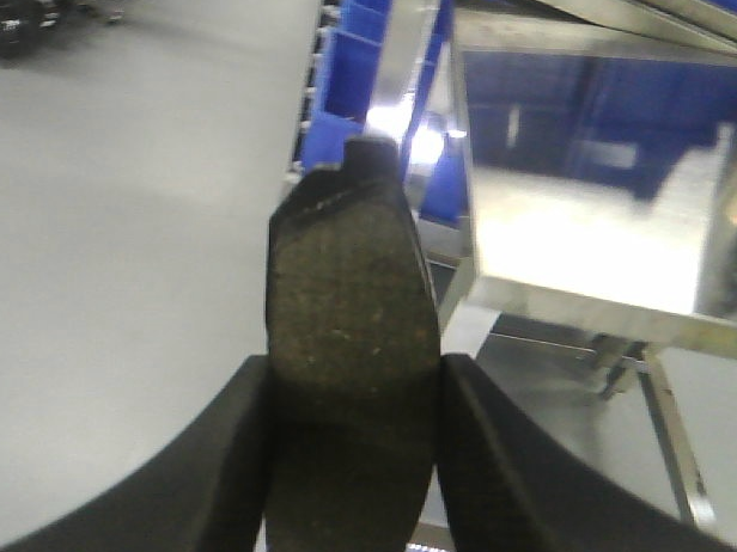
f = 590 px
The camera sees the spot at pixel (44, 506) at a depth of 40.2 inches.
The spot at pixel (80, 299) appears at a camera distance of 51.7 inches.
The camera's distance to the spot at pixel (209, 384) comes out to 48.5 inches.
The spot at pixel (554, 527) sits 2.7 inches from the camera.
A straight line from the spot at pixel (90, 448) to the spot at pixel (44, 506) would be 4.6 inches long.
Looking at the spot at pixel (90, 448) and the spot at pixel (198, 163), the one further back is the spot at pixel (198, 163).
